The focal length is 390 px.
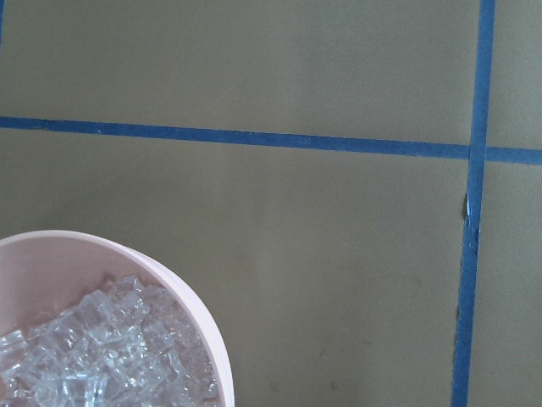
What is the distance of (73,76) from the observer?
32.9 cm

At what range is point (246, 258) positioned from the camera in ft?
0.961

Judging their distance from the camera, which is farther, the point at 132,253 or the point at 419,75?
the point at 419,75

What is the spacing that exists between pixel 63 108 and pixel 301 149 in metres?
0.204

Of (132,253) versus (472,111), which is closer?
(132,253)

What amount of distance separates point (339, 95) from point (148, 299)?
20.0 cm

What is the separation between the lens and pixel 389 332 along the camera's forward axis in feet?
0.894

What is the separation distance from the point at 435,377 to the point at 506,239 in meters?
0.105

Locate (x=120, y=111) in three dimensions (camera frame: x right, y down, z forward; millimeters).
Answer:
(-123, -74, 320)

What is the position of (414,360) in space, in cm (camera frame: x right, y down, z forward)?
(9.8, 10.9, 26.9)

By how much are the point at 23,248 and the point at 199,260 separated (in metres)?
0.116

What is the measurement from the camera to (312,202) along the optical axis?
0.947 ft

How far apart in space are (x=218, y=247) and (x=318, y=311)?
0.088 metres

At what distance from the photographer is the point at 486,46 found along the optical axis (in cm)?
27.9

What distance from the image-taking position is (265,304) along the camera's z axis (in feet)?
0.943

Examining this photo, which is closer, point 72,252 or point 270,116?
point 72,252

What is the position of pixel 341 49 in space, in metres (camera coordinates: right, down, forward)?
(0.052, -0.115, 0.295)

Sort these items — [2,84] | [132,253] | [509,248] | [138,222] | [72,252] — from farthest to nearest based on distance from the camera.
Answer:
[2,84] > [138,222] > [509,248] > [72,252] > [132,253]

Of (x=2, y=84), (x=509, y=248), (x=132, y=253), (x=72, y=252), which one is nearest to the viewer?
(x=132, y=253)

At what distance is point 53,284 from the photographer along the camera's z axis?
0.277 metres

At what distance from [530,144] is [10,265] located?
0.348m

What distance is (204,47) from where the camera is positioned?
31.3 cm

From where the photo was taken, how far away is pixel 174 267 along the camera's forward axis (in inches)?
11.84
